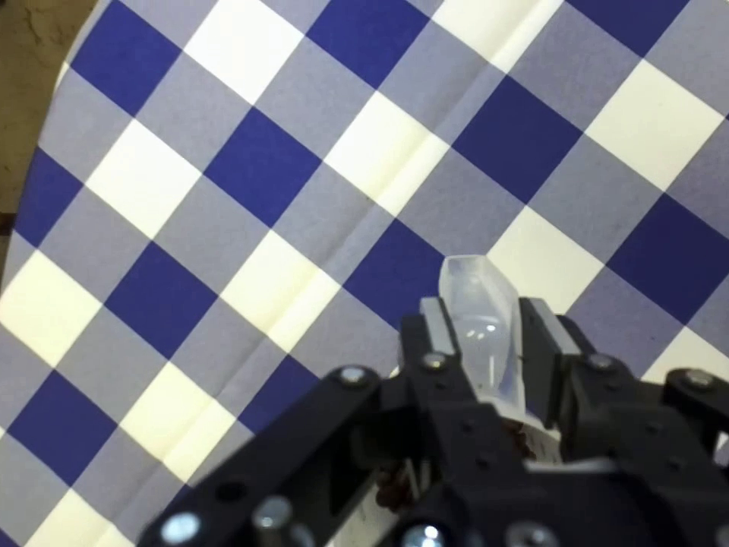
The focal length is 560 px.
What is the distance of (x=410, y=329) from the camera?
0.152m

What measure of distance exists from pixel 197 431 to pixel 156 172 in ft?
0.413

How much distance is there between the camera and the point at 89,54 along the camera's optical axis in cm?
27.4

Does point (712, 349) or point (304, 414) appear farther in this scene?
point (712, 349)

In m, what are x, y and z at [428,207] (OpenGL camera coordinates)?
(0.029, 0.030, -0.253)

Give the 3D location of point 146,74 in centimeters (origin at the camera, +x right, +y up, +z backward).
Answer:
(-10.5, 9.5, -27.0)

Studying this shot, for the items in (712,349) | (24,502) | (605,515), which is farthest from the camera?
(24,502)

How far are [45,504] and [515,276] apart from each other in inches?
10.03

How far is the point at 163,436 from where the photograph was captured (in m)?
0.272

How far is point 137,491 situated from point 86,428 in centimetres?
4.0

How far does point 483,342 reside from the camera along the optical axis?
0.166m

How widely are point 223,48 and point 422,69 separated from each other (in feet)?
0.311

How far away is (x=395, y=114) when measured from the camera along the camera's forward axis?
10.03 inches

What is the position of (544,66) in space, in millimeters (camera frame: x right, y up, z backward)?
(80, 92, -246)

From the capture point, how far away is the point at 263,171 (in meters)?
0.263

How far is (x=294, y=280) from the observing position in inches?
10.33

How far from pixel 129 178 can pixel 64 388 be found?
0.108 metres

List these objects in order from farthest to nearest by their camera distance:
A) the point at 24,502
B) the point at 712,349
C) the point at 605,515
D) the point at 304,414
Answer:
the point at 24,502 > the point at 712,349 > the point at 304,414 > the point at 605,515

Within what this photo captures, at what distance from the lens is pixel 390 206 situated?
0.256 meters

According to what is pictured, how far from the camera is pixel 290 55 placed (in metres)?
0.261

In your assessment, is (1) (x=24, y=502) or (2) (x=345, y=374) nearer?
(2) (x=345, y=374)

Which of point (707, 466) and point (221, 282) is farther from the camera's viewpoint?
point (221, 282)

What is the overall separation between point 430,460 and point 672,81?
0.216 m
